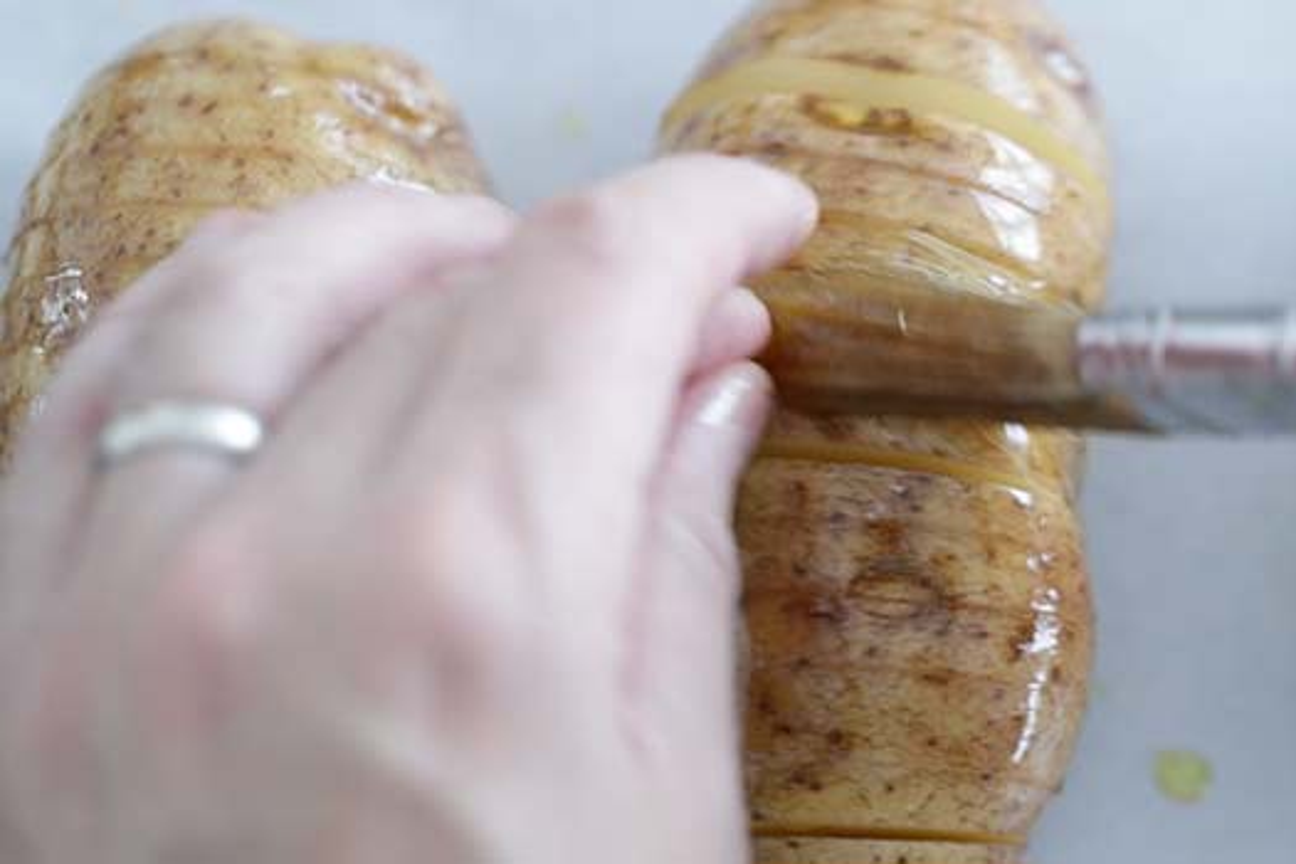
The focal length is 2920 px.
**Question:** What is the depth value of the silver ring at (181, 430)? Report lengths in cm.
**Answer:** 34.8 centimetres.

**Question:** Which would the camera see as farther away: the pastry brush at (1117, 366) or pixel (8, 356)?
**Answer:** Pixel (8, 356).

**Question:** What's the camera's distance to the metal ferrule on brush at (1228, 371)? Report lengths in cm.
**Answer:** 37.4 centimetres.

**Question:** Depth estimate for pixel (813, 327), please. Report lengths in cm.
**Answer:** 43.5 centimetres.

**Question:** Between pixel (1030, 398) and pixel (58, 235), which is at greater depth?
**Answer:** Pixel (58, 235).

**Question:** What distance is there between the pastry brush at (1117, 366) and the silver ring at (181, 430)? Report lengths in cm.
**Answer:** 12.5 centimetres.

